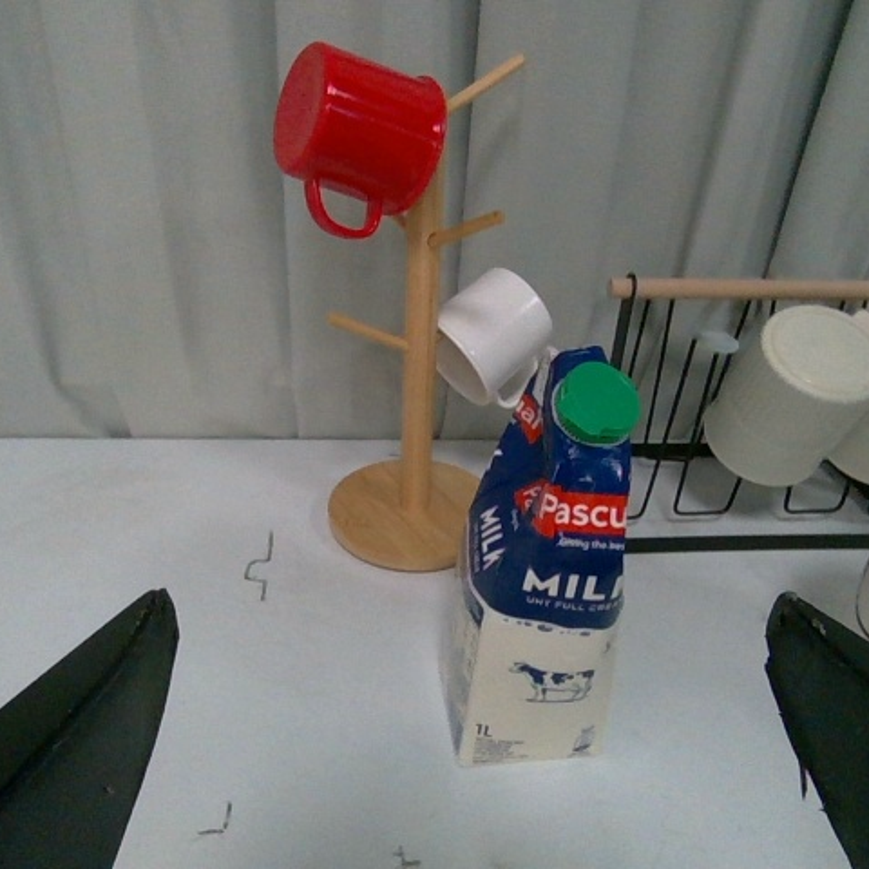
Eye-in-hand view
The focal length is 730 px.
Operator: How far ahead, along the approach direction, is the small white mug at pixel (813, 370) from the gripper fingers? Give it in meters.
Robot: The small white mug at pixel (813, 370) is 0.305 m ahead.
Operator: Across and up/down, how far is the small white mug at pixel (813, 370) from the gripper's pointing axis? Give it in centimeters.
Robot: To center the small white mug at pixel (813, 370) on the tool axis, the gripper moves 23.7 cm to the right and 10.1 cm down.
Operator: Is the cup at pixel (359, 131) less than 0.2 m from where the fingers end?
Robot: no
